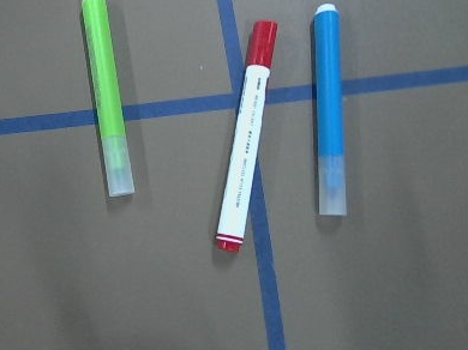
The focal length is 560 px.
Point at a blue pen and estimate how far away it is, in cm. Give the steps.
Location: (328, 17)
Opposite edges: (325, 4), (333, 214)
Span in the image = sqrt((333 - 325)**2 + (214 - 4)**2) = 210 px
Physical span ~ 13.4 cm
Depth = focal length * physical span / span in the image = 560 * 13.4 / 210 = 35.7 cm
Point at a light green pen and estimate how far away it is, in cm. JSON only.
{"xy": [93, 5], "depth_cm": 35.8}
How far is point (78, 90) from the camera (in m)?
0.359
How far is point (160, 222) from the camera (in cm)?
33.8
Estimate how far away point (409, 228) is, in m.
0.336
